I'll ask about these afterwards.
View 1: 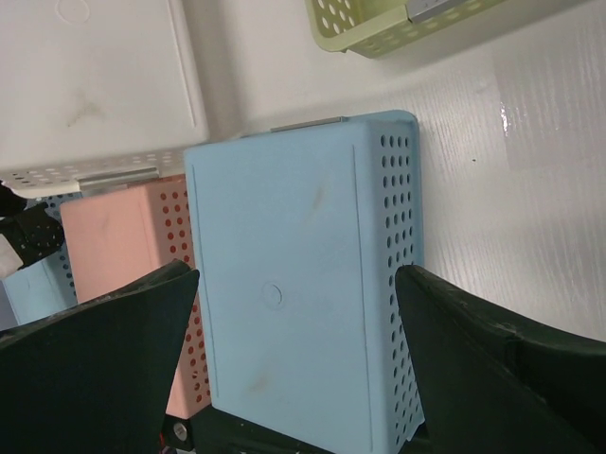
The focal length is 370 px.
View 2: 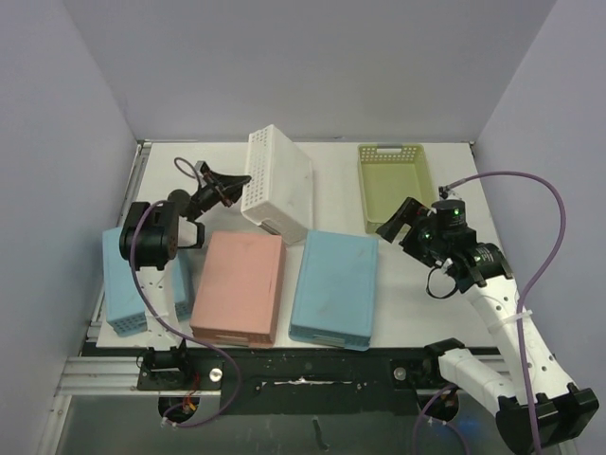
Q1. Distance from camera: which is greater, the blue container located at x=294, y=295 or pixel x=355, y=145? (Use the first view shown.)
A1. The blue container located at x=294, y=295

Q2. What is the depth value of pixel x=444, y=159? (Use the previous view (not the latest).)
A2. 30.5 centimeters

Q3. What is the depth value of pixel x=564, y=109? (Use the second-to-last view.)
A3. 25.9 centimeters

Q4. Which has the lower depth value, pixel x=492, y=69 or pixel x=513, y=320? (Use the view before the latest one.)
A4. Pixel x=513, y=320

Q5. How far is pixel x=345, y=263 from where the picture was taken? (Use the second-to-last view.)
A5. 27.2 centimeters

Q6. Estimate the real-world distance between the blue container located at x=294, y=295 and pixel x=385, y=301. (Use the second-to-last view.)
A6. 7.3 centimeters

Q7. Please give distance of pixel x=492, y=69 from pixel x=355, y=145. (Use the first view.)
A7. 12.7 centimeters

